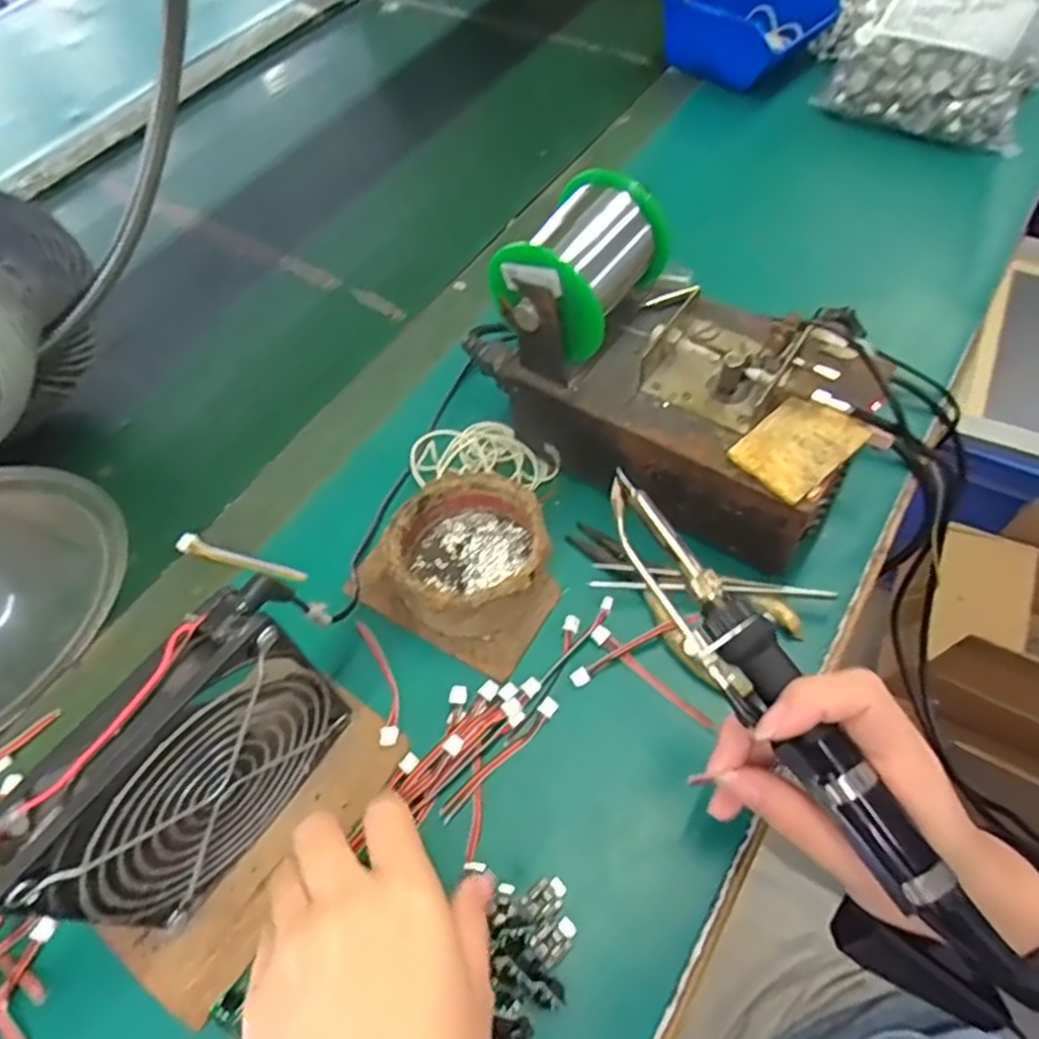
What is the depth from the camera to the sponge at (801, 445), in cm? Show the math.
Edge pixels: (761, 484), (839, 411)
Real size across the line of sight ≈ 5.3 cm
Apparent size = √((839 − 761)² + (484 − 411)²) = 107 px
Focal length ≈ 700 px
Depth = focal length × real size ÷ apparent size = 700 × 5.3 ÷ 107 = 34.7 cm
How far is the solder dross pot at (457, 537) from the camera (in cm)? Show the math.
Edge pixels: (387, 545), (549, 545)
Real size across the line of sight ≈ 8.9 cm
Apparent size = 549 − 387 = 162 px
Depth = focal length × real size ÷ apparent size = 700 × 8.9 ÷ 162 = 38.5 cm
